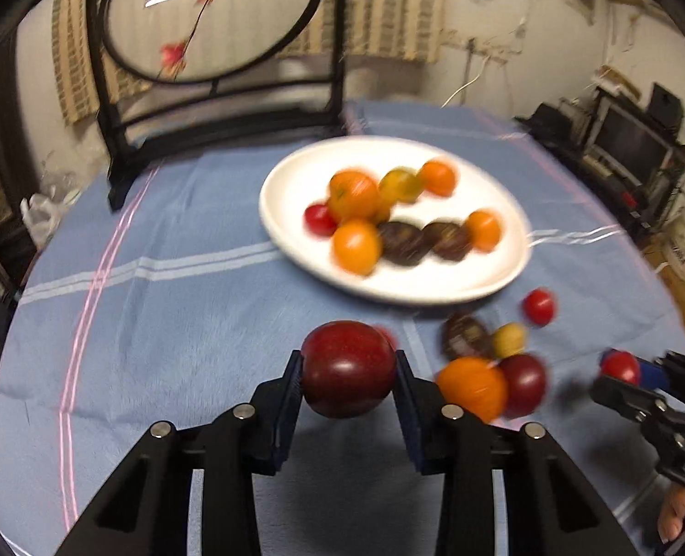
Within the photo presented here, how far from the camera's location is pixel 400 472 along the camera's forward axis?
130mm

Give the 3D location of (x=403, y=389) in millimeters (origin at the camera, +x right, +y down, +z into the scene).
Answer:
(22, 39, 92)

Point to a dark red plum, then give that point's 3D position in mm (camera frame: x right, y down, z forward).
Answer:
(349, 368), at (2, 30, 91)

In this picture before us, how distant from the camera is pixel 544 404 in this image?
0.15 m

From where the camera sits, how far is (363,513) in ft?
0.37

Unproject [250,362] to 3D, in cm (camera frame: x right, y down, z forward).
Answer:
(-6.1, 5.5, 17.3)

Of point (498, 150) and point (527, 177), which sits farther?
point (498, 150)

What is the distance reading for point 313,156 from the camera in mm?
301

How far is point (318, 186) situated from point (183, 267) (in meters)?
0.16

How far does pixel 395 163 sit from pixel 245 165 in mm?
198

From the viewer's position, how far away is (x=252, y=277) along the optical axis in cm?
21.9

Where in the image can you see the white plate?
(281,226)

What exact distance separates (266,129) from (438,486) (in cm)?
43.8

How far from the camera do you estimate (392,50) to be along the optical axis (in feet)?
2.23

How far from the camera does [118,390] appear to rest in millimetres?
145

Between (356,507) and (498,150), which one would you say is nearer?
(356,507)

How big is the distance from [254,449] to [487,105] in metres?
1.41

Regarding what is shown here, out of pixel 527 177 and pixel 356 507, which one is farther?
pixel 527 177

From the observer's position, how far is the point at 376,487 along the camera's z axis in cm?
12.4
